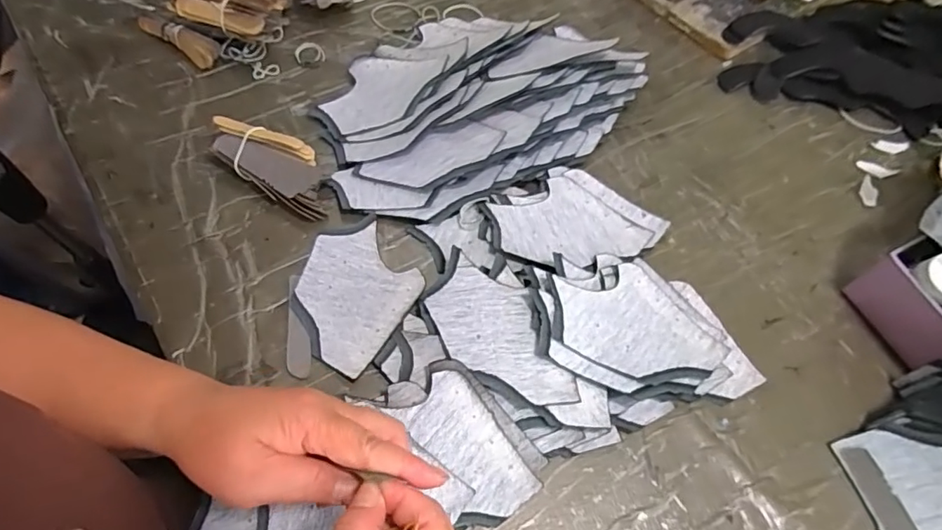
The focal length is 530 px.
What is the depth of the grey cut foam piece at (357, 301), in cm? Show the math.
Edge pixels: (356, 231), (356, 380)
Real span ~ 12.4 cm
Apparent span = 380 - 231 = 149 px
Distance from the camera = focal length * real span / apparent span = 530 * 12.4 / 149 = 44.1 cm
